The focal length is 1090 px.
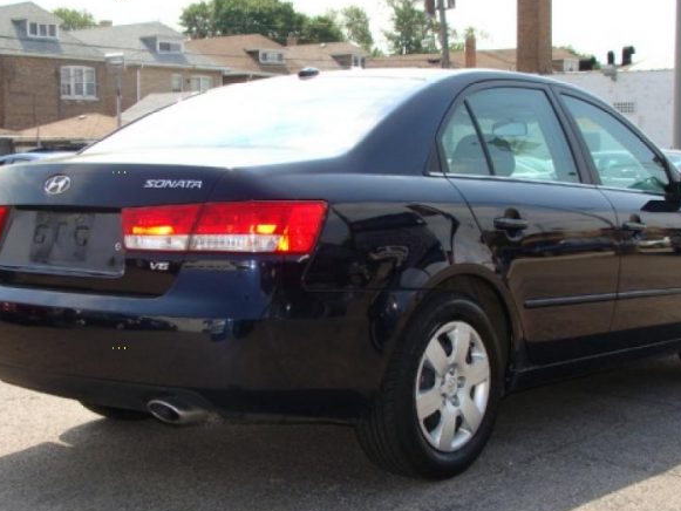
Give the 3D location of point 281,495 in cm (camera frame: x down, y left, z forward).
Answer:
(92, 22, 413)

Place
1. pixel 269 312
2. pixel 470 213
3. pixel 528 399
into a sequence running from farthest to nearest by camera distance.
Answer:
1. pixel 528 399
2. pixel 470 213
3. pixel 269 312

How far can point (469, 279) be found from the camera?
4.29 meters

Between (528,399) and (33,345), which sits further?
(528,399)

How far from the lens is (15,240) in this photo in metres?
4.06

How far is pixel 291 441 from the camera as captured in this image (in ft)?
16.1

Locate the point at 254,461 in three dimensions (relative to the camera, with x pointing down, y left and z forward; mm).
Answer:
(872, 363, 4587)

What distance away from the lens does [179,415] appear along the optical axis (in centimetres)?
365

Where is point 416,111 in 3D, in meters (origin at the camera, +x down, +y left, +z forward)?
(-0.56, -0.30, 4.29)

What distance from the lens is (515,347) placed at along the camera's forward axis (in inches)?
179

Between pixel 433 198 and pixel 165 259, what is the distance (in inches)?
42.3

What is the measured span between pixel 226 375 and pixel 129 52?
200 feet

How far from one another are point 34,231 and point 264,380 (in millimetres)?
1087

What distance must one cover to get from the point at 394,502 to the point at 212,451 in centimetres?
104

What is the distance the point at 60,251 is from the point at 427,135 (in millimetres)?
1466

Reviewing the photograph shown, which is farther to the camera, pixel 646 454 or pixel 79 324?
pixel 646 454

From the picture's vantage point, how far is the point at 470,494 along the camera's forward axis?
4139mm

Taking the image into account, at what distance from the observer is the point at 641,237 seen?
525 cm

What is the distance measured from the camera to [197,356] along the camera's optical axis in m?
3.56

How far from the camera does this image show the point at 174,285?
3621 millimetres

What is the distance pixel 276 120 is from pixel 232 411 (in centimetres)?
137

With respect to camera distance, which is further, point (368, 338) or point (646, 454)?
point (646, 454)

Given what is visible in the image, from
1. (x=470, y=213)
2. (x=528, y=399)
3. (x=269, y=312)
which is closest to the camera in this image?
(x=269, y=312)
